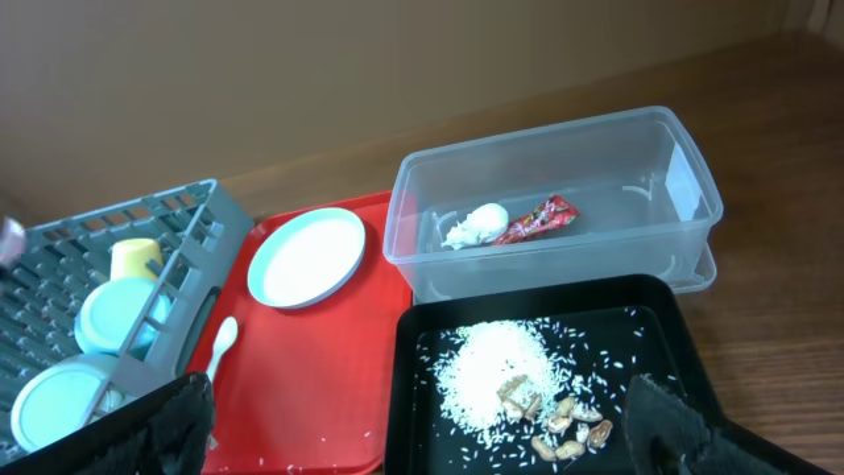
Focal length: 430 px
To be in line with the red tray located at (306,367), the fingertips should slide 134 millimetres left.
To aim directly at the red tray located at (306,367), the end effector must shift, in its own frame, down.
